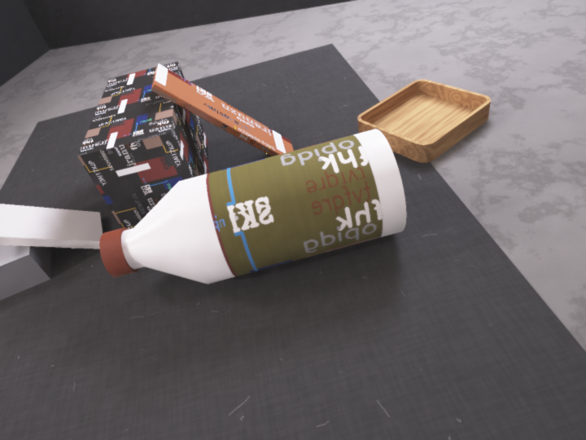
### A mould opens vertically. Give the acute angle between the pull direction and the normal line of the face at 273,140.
48 deg.

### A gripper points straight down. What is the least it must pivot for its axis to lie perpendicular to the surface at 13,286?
90 deg.

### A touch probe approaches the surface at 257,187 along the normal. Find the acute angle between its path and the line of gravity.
23 deg.

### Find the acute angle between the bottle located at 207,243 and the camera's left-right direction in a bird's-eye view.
11 deg.

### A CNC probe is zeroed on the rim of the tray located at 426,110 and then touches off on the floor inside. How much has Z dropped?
1.4 centimetres.

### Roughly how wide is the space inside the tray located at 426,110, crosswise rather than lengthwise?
7.4 centimetres.

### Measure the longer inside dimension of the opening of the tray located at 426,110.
8.5 centimetres.

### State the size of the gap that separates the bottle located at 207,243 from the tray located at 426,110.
5.1 centimetres.

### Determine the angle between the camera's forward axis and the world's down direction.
49 deg.

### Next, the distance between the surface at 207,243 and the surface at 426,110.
25.6 centimetres.

